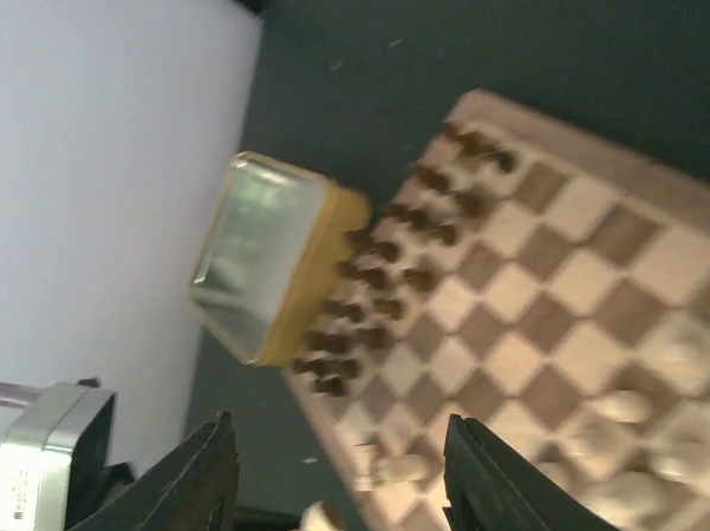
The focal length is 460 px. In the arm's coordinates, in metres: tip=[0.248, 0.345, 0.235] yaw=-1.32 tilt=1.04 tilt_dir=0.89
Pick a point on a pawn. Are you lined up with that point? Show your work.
Pawn: pixel (391, 307)
Where the gripper would land if lowered straight down: (629, 436)
Offset right in the picture ≈ -0.133 m
Offset up in the picture ≈ 0.089 m
Picture right, in the arm's axes = (cos(yaw), sin(yaw)) = (cos(-1.32), sin(-1.32)) = (0.248, -0.969)
Picture up, in the arm's axes = (-sin(yaw), cos(yaw)) = (0.969, 0.248)
Move = offset right × picture right + offset up × picture up = -0.133 × (0.248, -0.969) + 0.089 × (0.969, 0.248) = (0.053, 0.151) m
Target = tip + move = (0.248, 0.345) + (0.053, 0.151) = (0.301, 0.496) m
Length of the move = √(0.053² + 0.151²) = 0.160 m
Lined up (within 0.02 m)? 0.160 ≥ 0.02, so no
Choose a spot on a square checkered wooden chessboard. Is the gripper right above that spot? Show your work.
Square checkered wooden chessboard: pixel (564, 295)
Where the gripper would land if lowered straight down: (629, 436)
Offset right in the picture ≈ -0.019 m
Offset up in the picture ≈ 0.076 m
Picture right, in the arm's axes = (cos(yaw), sin(yaw)) = (cos(-1.32), sin(-1.32)) = (0.248, -0.969)
Picture up, in the arm's axes = (-sin(yaw), cos(yaw)) = (0.969, 0.248)
Move = offset right × picture right + offset up × picture up = -0.019 × (0.248, -0.969) + 0.076 × (0.969, 0.248) = (0.069, 0.037) m
Target = tip + move = (0.248, 0.345) + (0.069, 0.037) = (0.317, 0.382) m
Length of the move = √(0.069² + 0.037²) = 0.078 m
Lined up (within 0.02 m)? 0.078 ≥ 0.02, so no
